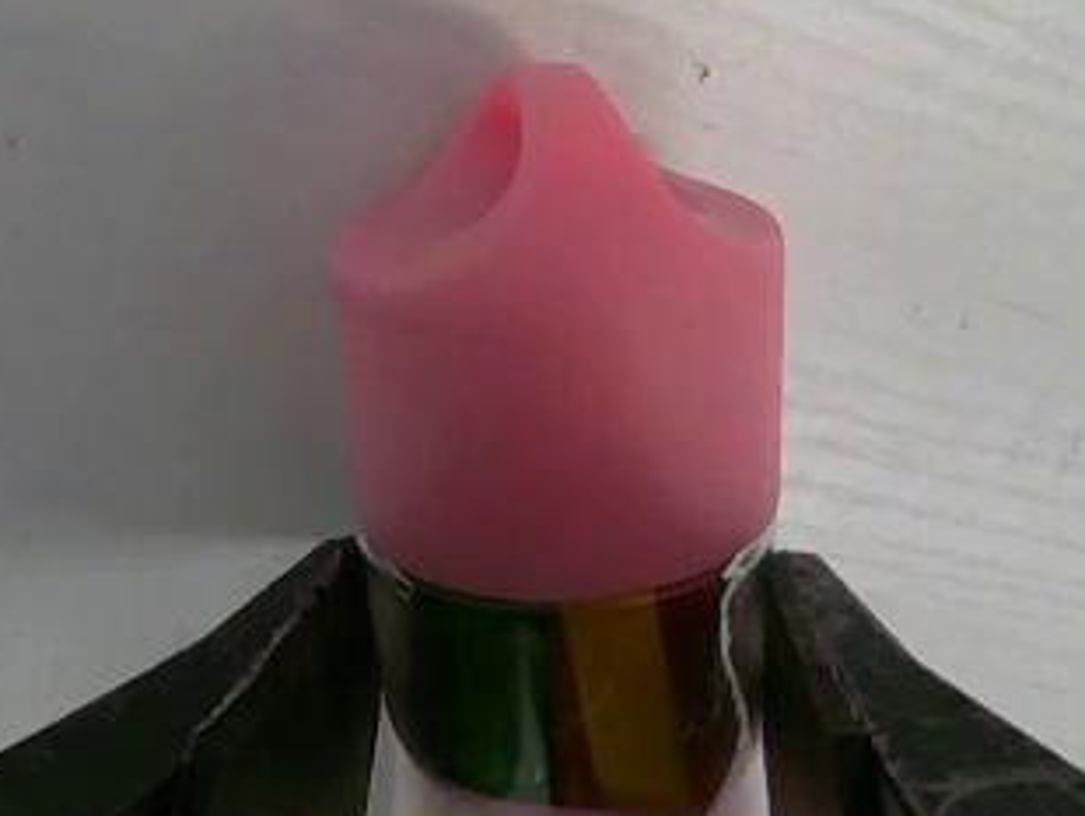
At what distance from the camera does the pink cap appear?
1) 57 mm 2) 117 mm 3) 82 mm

2) 117 mm

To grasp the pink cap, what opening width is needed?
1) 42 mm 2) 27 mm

1) 42 mm

